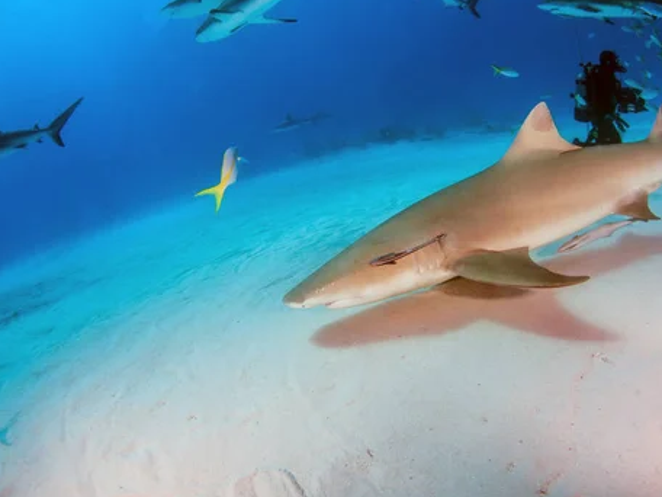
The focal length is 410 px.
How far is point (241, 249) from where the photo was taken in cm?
900

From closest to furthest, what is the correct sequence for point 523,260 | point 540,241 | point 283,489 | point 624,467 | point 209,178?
point 624,467
point 283,489
point 523,260
point 540,241
point 209,178

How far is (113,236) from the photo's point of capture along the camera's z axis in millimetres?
22878

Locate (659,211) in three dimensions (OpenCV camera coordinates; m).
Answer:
(4.58, -0.51, 5.49)

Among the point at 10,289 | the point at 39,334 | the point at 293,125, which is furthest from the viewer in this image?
the point at 293,125

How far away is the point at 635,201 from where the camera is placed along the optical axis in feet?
12.5

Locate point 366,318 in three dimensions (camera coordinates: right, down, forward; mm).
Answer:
(345, 665, 3856)

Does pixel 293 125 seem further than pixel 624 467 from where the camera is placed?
Yes

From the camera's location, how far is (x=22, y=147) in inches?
311

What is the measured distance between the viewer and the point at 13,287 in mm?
15217

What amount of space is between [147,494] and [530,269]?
291cm

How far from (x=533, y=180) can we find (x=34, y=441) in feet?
16.4

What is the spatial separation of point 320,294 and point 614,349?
2.10 m

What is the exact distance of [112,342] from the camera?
5597 millimetres

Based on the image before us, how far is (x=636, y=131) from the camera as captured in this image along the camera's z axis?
16.9 m

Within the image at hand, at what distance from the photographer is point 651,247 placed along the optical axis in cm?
427

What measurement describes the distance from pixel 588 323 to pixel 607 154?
5.34ft

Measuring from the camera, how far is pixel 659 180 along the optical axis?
394 cm

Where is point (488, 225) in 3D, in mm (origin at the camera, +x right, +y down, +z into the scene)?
(1288, -182, 3275)

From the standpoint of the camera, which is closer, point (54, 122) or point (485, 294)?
point (485, 294)

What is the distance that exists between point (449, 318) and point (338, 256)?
44.4 inches

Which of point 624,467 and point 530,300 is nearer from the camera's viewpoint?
point 624,467

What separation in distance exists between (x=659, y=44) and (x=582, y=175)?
1138 cm
